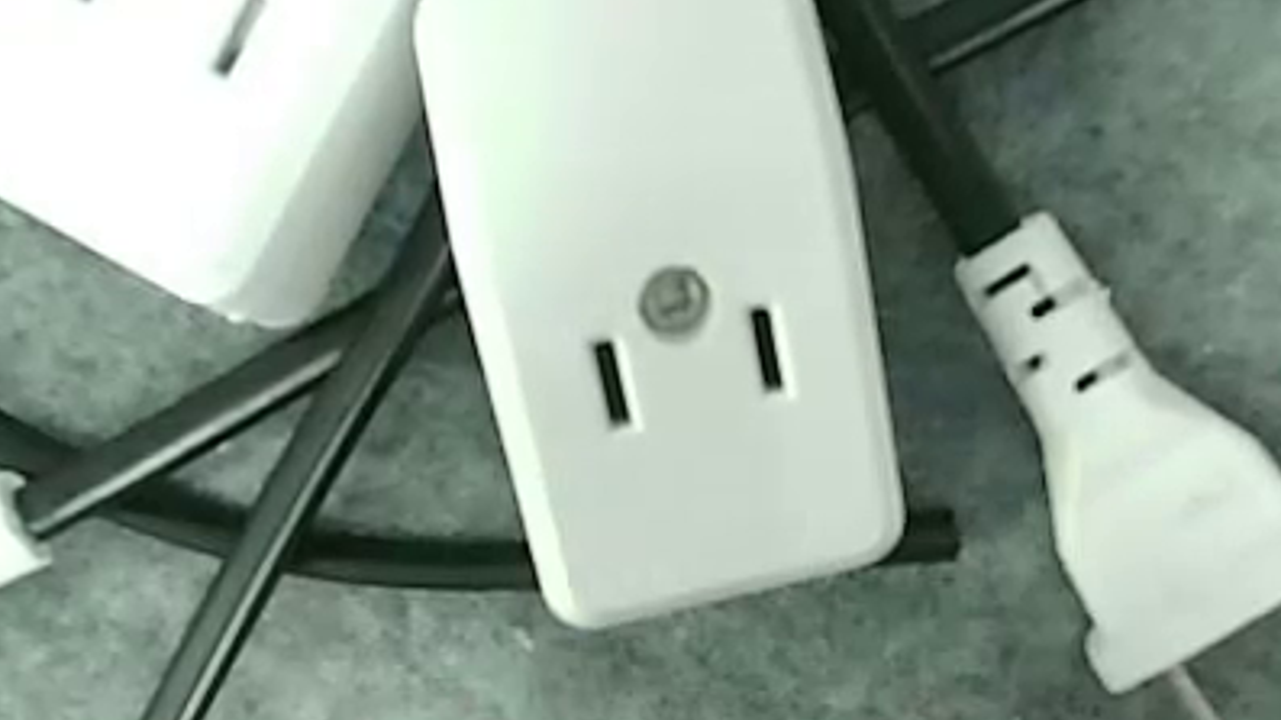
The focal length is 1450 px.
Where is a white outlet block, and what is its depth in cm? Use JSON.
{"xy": [172, 59], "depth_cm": 11.1}
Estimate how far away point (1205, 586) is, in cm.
12.0
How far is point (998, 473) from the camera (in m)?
0.133
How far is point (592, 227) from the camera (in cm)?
10.5
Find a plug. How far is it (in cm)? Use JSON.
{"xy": [1182, 531], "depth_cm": 12.1}
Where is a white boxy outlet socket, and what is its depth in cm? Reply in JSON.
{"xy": [630, 95], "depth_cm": 10.3}
